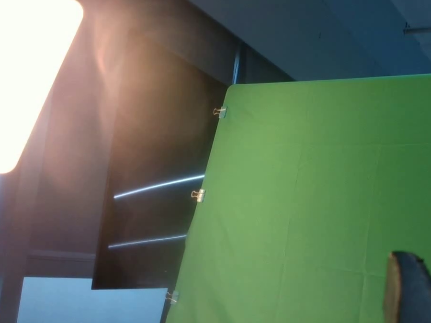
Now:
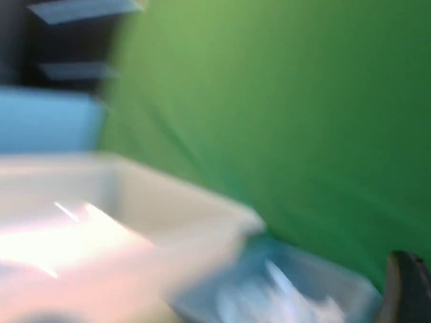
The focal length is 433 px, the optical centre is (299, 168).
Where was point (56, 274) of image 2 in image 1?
out of view
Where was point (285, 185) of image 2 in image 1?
out of view
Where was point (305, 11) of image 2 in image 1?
[355, 223]
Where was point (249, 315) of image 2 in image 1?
out of view
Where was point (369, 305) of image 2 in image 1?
out of view
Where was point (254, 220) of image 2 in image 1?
out of view
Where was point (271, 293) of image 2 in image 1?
out of view
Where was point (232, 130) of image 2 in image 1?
out of view
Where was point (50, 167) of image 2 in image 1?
out of view
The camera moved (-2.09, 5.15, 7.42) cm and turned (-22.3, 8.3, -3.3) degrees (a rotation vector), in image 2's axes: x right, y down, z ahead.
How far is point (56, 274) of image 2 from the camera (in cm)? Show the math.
Match in image 1: out of view, so can't triangulate
Depth by eye: about 43.4 cm
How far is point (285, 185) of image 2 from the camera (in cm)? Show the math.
Match in image 1: out of view, so can't triangulate
Depth by eye: about 76.6 cm
